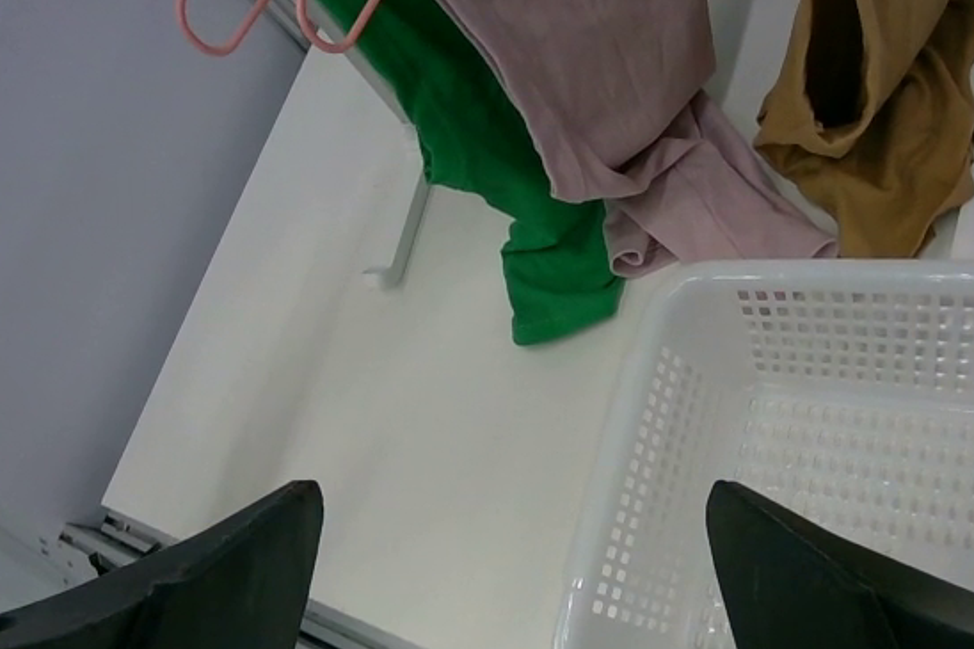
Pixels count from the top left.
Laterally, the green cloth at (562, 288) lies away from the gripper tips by 0.037 m right.
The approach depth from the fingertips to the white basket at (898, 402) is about 0.195 m.
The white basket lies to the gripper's right.
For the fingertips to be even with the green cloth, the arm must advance 0.351 m.
